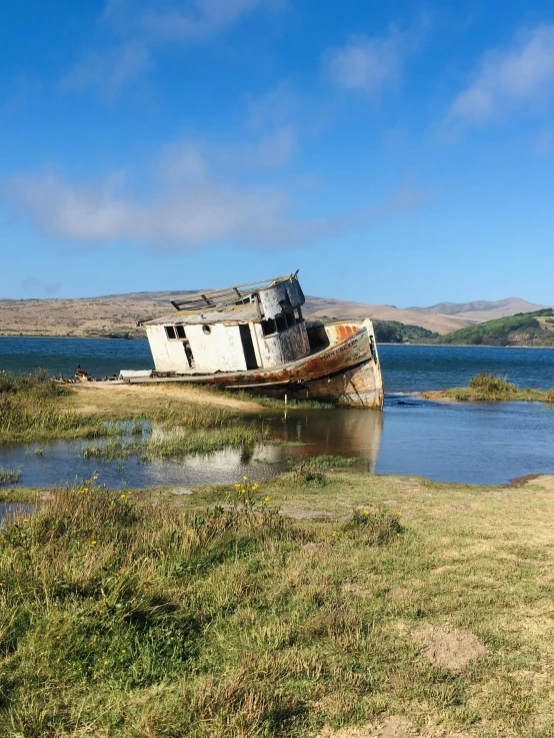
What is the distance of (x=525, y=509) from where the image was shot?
30.7ft

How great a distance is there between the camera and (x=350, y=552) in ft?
21.8

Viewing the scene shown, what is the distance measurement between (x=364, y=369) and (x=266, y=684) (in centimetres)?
2046

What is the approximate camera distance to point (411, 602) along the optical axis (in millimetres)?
5301

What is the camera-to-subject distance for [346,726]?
3.66m

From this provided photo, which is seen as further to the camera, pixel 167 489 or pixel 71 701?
pixel 167 489

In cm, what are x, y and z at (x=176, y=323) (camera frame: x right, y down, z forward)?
(-412, -189, 2470)

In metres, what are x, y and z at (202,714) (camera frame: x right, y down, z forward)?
(-0.44, 2.06, 3.60)

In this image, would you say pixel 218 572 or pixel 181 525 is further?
pixel 181 525

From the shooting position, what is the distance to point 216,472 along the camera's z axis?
41.2 feet

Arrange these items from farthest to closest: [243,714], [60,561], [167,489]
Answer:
[167,489]
[60,561]
[243,714]

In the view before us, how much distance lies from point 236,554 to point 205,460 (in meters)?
7.41

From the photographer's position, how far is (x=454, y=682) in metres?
4.10

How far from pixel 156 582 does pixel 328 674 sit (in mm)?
1882

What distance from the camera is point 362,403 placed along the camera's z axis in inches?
953

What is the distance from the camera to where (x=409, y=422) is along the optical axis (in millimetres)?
21688

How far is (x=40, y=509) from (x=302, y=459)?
25.4ft

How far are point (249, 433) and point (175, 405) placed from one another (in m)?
4.56

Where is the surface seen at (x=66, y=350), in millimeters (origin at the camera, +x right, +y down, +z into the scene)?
(-21407, -1932, 61281)

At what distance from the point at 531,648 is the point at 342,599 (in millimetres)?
1560

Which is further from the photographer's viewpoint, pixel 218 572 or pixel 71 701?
pixel 218 572

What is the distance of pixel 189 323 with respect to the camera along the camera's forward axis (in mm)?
24297

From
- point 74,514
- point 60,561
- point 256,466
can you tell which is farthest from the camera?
point 256,466
